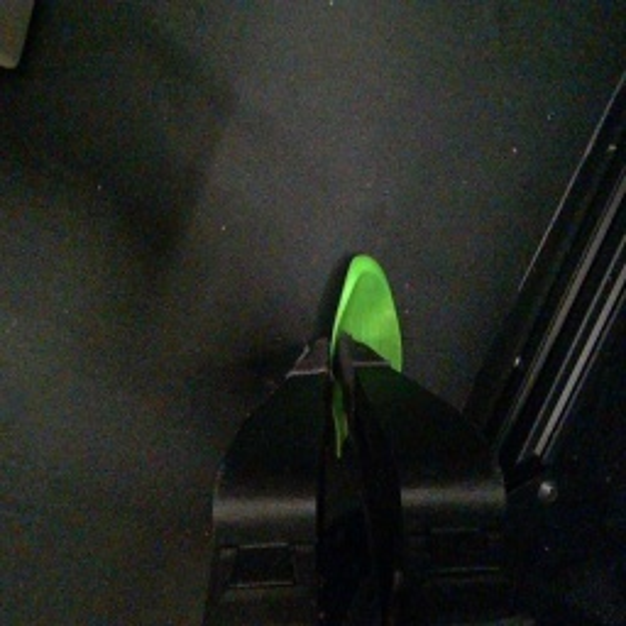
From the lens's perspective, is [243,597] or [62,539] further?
[62,539]

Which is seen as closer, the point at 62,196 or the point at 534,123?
the point at 62,196

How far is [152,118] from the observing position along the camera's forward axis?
119 millimetres

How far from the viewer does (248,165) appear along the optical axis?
0.129 metres

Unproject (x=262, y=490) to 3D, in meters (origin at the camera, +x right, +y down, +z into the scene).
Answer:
(-0.010, 0.025, 0.071)

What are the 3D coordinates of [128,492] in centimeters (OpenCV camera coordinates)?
(-6.9, 5.0, 14.0)

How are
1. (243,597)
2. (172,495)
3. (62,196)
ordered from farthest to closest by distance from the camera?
(172,495), (62,196), (243,597)

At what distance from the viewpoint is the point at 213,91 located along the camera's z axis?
0.122m

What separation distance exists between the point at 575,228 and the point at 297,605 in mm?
164

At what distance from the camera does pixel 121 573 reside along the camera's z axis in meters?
0.145

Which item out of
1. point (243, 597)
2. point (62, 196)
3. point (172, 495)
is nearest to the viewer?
point (243, 597)

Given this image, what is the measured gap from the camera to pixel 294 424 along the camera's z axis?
8.8 cm

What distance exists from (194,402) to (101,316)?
38 millimetres

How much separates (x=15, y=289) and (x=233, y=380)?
0.072 m

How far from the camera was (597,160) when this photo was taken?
159 millimetres

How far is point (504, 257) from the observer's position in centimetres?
15.8

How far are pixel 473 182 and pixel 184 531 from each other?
0.152 metres

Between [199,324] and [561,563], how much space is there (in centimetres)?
19.5

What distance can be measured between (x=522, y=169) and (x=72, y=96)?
160 mm

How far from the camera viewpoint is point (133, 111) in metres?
0.118

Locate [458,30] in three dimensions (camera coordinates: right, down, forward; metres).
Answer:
(0.051, -0.075, 0.136)

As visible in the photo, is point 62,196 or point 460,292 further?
point 460,292

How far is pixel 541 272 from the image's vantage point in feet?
0.536
